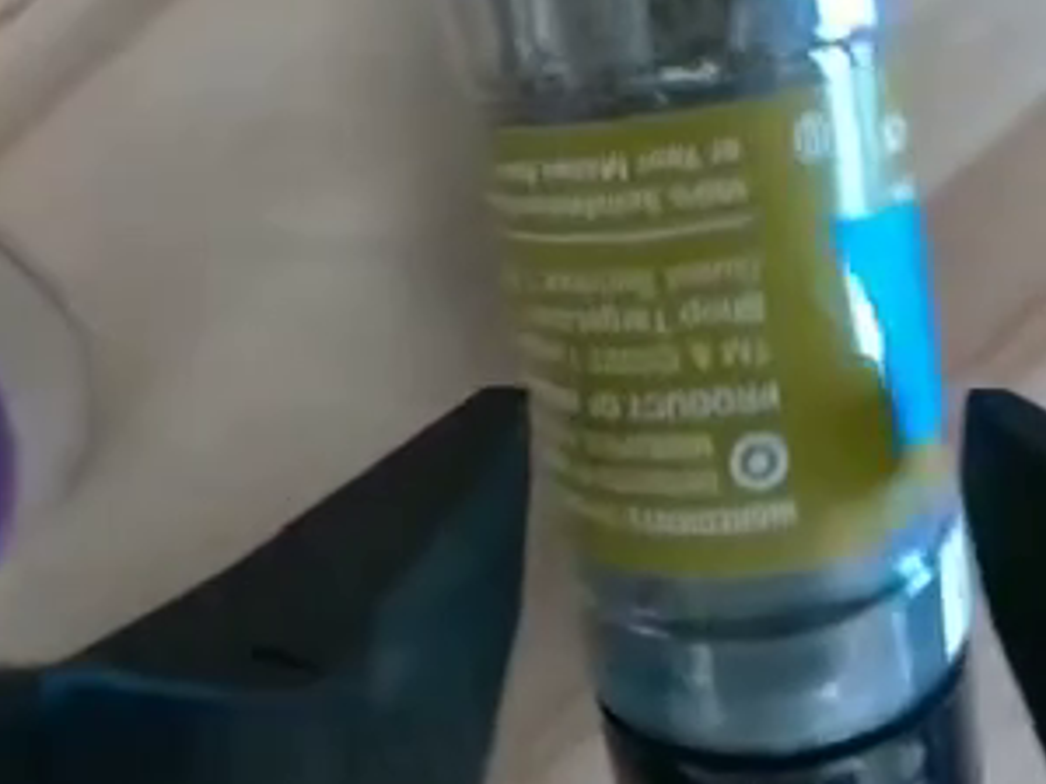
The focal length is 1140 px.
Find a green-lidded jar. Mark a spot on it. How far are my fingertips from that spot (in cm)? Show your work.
Where the fingertips would meet: pixel (755, 434), depth ≈ 10.9 cm
Green-lidded jar: pixel (669, 26), depth ≈ 8.8 cm
Forward = object depth − fingertip depth = 8.8 − 10.9 = -2.1 cm
Right of the fingertips ≈ -0.9 cm
Down from the fingertips ≈ -3.5 cm
Total distance = √(forward² + right² + down²) = √((-2.1)² + (-0.9)² + (-3.5)²) = 4.2 cm
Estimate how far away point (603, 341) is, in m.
0.10
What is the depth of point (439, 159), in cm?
12.4
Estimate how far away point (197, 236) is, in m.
0.12
